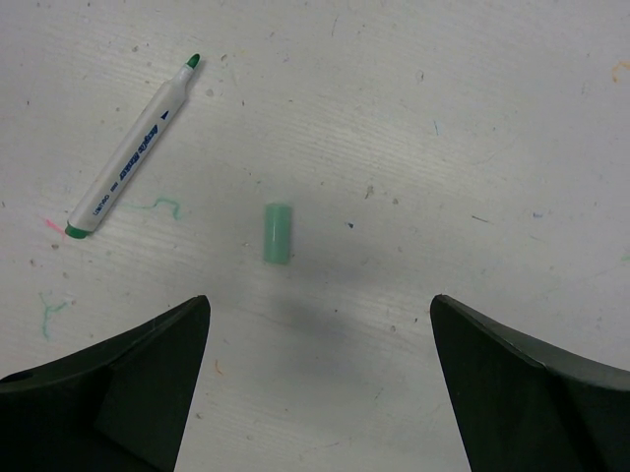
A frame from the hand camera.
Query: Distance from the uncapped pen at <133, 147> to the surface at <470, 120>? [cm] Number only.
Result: 17.4
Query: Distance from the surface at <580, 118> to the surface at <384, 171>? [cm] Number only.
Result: 11.0
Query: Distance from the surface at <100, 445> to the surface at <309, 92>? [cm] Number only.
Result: 17.3
